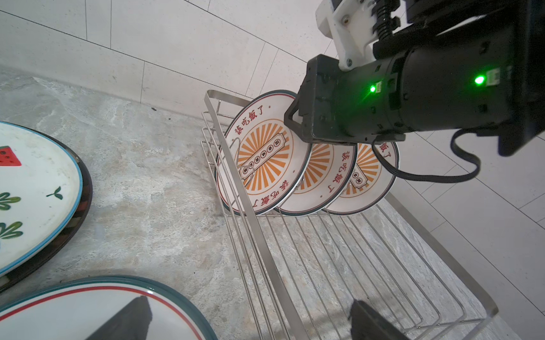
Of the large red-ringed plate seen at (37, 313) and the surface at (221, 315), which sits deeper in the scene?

the surface at (221, 315)

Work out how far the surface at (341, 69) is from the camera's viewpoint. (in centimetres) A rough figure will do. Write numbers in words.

twenty-one centimetres

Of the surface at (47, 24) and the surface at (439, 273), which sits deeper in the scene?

the surface at (439, 273)

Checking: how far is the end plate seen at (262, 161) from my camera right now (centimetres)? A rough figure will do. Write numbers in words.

thirty-one centimetres

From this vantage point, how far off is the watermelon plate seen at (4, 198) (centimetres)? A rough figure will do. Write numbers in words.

eighteen centimetres

